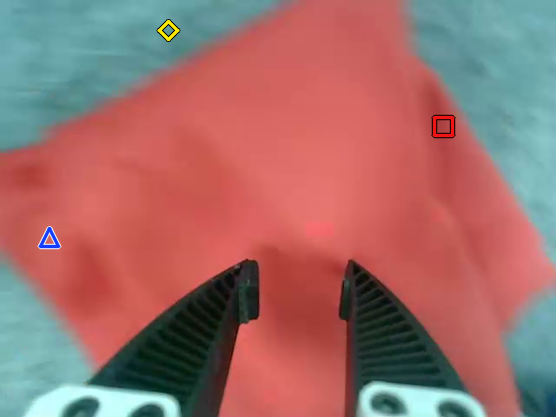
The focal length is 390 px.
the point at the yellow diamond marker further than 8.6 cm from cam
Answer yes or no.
Yes.
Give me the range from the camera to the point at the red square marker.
17.1 cm.
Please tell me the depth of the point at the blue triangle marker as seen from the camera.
15.1 cm.
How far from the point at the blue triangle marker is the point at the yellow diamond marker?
9.1 cm.
